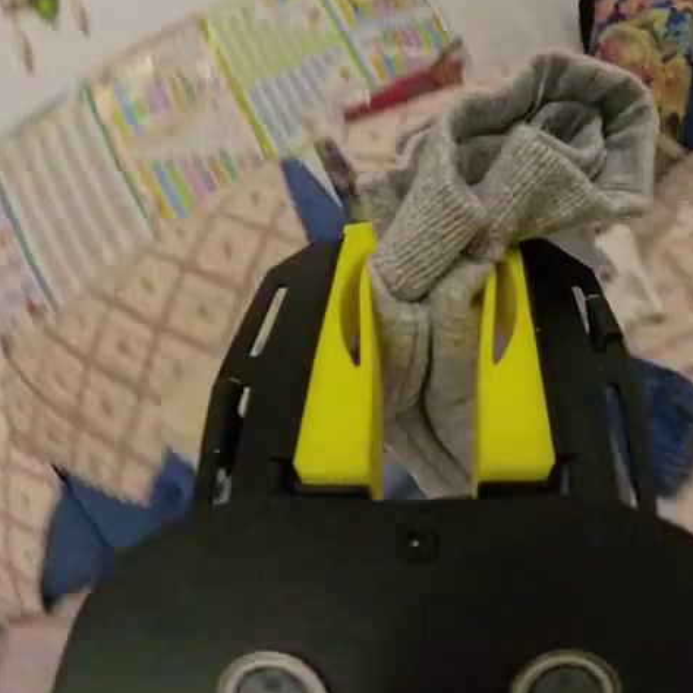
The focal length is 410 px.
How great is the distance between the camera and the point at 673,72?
2.919 ft

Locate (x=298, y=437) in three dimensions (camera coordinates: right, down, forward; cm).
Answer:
(-0.9, 1.6, 7.5)

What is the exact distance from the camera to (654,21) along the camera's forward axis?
2.777 feet

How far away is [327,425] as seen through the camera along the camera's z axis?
7.6 cm

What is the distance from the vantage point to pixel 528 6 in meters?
1.266

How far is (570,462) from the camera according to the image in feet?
0.206

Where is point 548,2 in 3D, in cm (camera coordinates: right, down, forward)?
(85.4, -151.0, 122.9)

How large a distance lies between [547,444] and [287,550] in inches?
1.74

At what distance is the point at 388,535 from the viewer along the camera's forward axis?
0.182 feet

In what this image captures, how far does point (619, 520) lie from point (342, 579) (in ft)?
0.126

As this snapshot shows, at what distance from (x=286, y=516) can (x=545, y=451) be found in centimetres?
4.2

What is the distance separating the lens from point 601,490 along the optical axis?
5.8 cm

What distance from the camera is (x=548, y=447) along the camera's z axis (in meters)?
0.065

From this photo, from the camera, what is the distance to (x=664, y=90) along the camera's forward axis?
37.21 inches

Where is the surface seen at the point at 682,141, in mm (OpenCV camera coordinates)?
(1196, -679, 1006)
